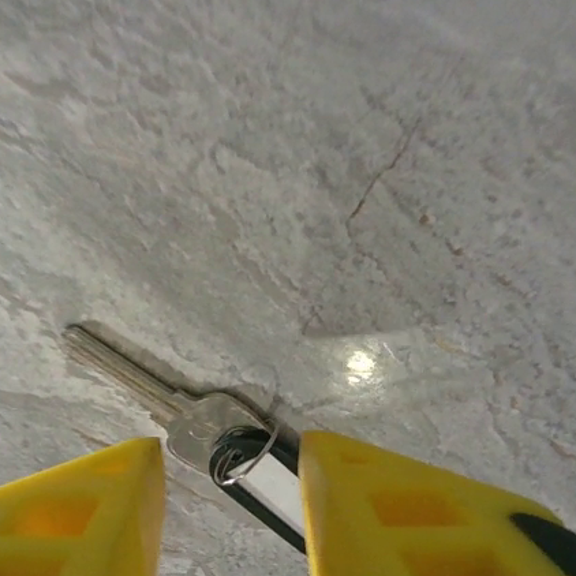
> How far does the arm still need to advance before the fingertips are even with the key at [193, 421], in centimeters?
2.5 centimeters
